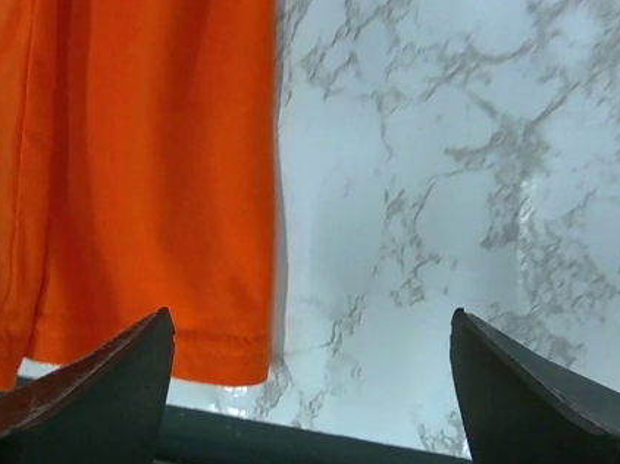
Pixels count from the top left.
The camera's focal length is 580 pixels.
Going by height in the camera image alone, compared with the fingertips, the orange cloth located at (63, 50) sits higher.
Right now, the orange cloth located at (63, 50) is 0.141 metres from the gripper tips.
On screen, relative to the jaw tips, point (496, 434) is lower.
